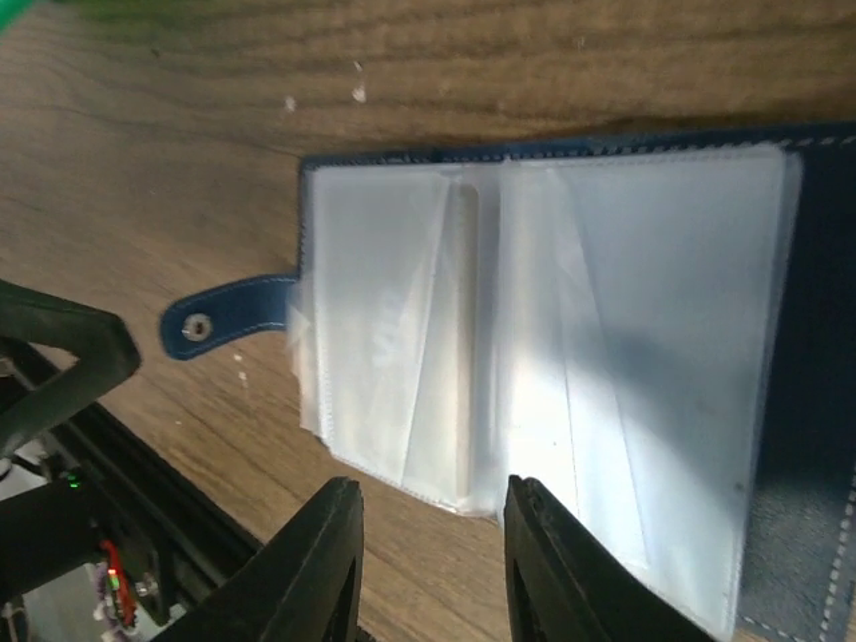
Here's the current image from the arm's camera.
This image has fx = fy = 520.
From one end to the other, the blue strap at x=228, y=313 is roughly 0.044 m.
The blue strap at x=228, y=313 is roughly 0.018 m across.
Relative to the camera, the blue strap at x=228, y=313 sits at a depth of 0.178 m.
